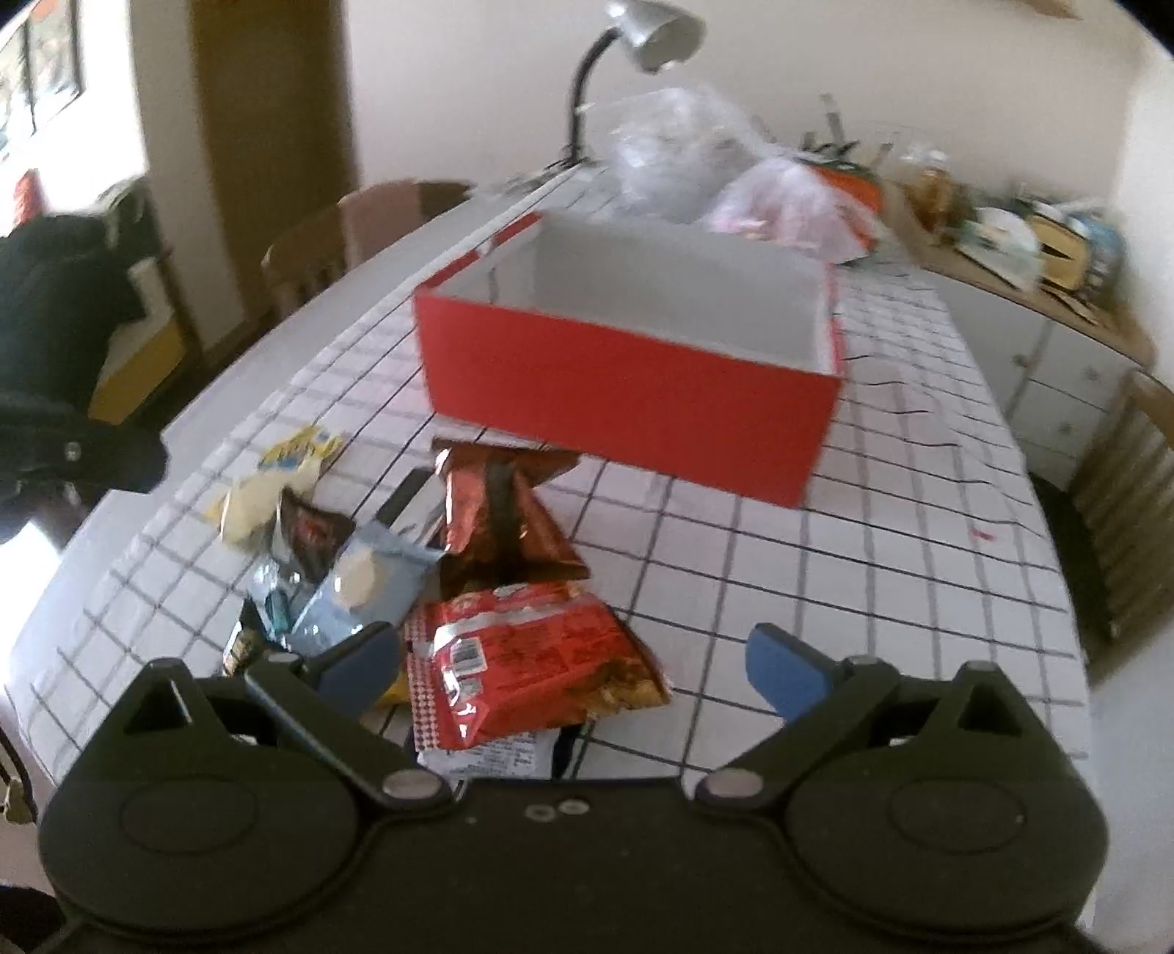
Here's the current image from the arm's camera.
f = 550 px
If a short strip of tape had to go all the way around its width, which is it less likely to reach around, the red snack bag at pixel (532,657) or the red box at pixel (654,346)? the red box
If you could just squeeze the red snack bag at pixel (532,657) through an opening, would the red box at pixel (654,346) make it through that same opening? no
